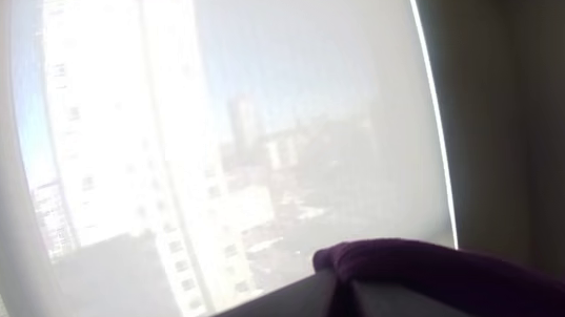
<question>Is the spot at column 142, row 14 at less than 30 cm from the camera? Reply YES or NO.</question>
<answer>NO</answer>
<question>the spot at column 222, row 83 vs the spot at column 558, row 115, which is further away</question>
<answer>the spot at column 558, row 115</answer>
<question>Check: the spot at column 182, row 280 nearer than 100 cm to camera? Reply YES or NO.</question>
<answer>YES</answer>
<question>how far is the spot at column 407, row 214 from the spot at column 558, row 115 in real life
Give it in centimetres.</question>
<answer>122.2 cm</answer>
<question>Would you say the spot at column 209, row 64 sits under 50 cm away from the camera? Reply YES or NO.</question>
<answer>NO</answer>
